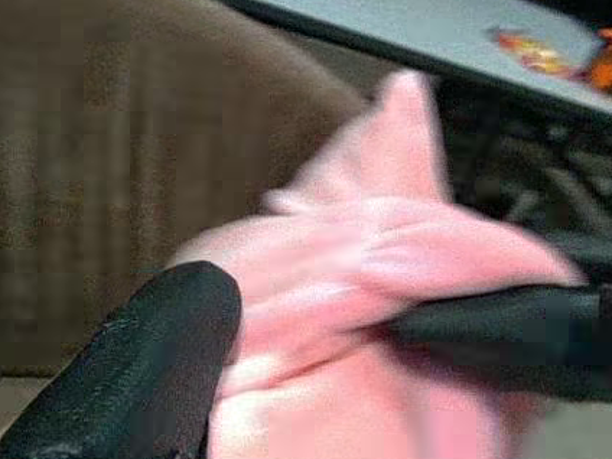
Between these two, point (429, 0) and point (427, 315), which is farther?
point (429, 0)

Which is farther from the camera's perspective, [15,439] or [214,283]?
[214,283]

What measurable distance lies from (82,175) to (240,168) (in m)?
0.134

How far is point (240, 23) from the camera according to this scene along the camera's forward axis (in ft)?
1.881

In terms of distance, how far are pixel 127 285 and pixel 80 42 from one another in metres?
0.217

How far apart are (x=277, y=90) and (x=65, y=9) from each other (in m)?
0.186

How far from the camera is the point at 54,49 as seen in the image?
513 mm

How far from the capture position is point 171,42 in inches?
21.36

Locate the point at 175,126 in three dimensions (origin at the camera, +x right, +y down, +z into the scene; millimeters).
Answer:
(-114, -91, 542)

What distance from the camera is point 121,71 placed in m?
0.530

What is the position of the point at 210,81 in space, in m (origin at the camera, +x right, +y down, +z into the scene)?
(-0.085, -0.132, 0.547)

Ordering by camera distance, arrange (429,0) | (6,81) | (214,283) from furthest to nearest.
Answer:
(429,0) > (6,81) > (214,283)

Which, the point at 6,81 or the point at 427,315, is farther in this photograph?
the point at 6,81

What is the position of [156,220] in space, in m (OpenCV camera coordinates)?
(-0.134, -0.008, 0.555)

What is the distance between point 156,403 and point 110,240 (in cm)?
50.9

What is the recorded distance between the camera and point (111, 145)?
53.3cm

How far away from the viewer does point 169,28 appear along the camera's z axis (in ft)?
1.788

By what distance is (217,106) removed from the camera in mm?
548

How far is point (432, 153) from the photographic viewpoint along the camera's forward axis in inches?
7.83

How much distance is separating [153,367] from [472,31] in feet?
2.816

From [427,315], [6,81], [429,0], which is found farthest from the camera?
[429,0]

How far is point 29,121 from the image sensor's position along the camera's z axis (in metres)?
0.511

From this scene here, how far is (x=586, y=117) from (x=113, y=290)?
0.692 meters
